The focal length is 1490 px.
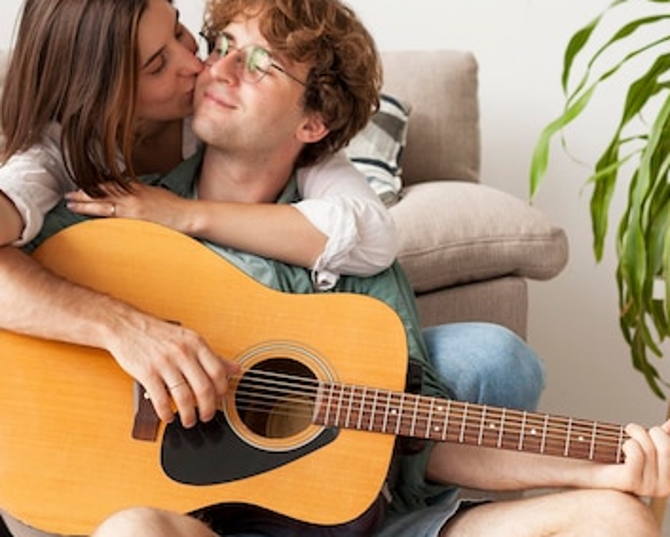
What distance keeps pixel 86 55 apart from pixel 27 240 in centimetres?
21

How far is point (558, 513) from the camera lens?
5.20 feet

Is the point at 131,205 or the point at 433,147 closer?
the point at 131,205

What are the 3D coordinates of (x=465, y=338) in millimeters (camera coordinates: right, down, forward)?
(160, 86, 1815)

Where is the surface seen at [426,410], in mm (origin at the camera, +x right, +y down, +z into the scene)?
(94, 146, 1532)

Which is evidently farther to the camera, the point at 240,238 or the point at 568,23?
the point at 568,23

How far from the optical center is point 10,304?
157 centimetres

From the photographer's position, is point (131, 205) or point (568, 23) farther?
point (568, 23)

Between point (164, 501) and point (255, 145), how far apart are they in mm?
445

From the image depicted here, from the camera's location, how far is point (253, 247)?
66.0 inches

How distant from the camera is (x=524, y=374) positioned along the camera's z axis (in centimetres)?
182

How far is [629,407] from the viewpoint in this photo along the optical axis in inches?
120

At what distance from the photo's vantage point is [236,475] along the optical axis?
5.04 ft

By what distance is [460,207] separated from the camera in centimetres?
226

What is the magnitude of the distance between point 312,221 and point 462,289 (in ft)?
1.96

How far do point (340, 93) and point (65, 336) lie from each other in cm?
45

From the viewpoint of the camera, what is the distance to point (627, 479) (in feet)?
5.00

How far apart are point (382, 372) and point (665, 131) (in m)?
1.02

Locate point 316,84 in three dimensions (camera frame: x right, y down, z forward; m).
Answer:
(-0.02, -0.22, 1.76)

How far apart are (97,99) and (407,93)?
1151 mm

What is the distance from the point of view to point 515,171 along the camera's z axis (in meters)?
3.06
